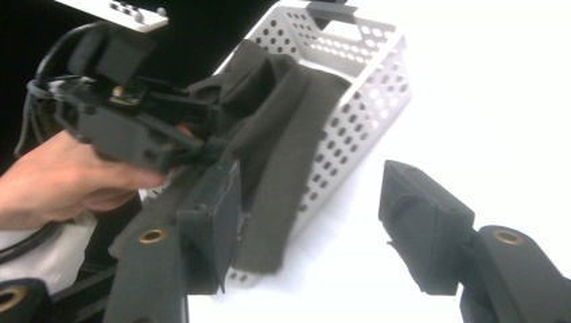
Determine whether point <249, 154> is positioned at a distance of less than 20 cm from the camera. no
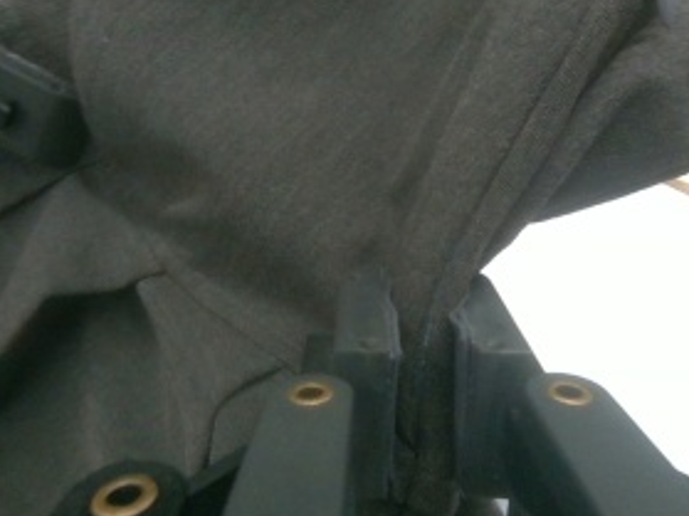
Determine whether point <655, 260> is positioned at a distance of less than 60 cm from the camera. yes
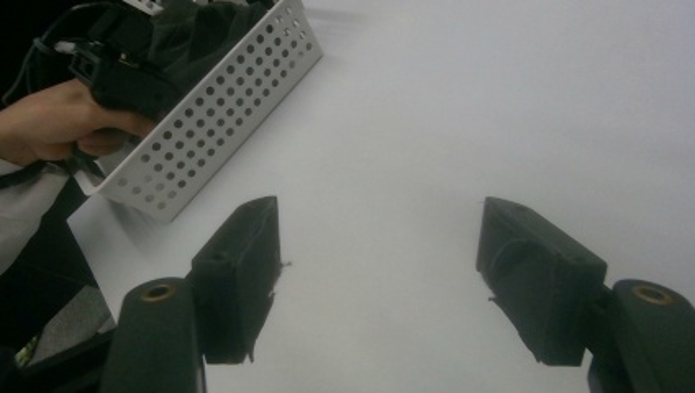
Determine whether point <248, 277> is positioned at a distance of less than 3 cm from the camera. no
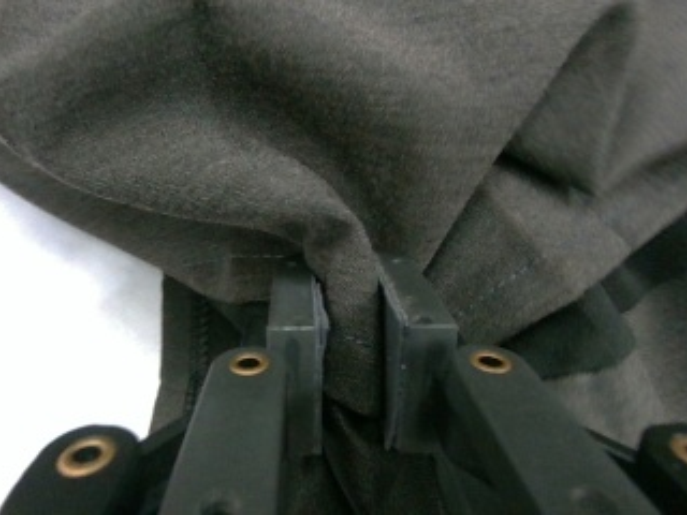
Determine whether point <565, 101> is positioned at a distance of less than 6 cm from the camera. no
